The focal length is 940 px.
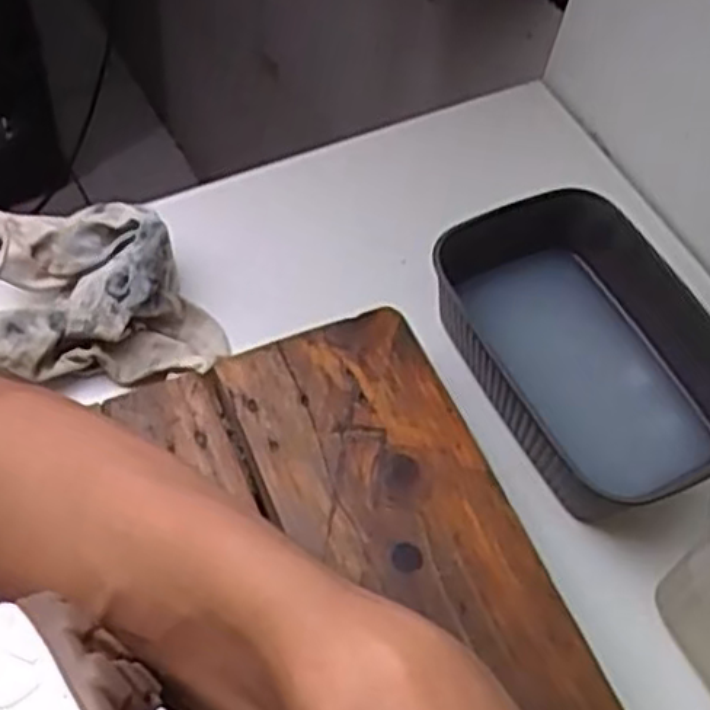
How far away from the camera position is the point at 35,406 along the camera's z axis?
0.29 meters

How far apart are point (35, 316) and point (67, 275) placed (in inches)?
1.22

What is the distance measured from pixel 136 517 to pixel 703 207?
0.43 m

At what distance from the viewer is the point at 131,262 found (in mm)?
465

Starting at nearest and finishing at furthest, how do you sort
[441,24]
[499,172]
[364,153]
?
[499,172]
[364,153]
[441,24]

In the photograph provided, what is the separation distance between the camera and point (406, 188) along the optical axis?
0.54 meters

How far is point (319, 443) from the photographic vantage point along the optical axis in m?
0.42

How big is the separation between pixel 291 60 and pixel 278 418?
2.904 feet

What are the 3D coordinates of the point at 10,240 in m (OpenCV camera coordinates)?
(-0.172, -0.057, 0.462)

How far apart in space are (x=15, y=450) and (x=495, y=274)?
290mm

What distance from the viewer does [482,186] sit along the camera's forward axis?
50.7 centimetres

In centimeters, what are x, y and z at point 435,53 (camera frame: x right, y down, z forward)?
(8.1, -30.3, 95.1)

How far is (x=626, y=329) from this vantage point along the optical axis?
0.50 m

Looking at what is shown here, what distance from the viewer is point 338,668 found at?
17.0 cm

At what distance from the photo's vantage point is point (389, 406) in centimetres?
43.4

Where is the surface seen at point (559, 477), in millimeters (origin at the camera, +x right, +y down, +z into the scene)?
(99, 59, 458)

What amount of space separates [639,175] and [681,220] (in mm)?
43

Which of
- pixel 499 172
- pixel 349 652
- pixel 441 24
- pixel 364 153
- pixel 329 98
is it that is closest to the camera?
pixel 349 652

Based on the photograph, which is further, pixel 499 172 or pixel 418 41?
pixel 418 41

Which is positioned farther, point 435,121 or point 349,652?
point 435,121

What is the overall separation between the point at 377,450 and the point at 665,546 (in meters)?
0.15

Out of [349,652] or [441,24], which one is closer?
[349,652]

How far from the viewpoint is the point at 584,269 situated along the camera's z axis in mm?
510
